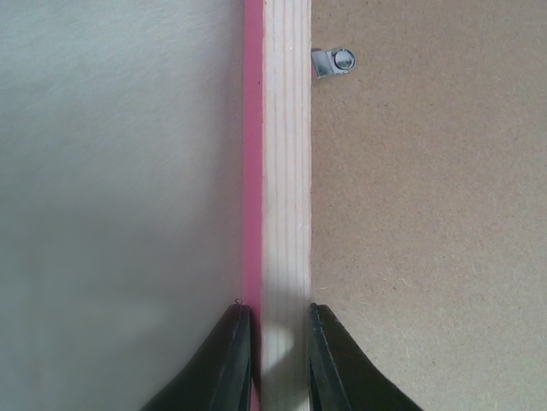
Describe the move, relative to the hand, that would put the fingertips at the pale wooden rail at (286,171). Right by 0.1 in / up by 1.7 in / forward by 0.3 in
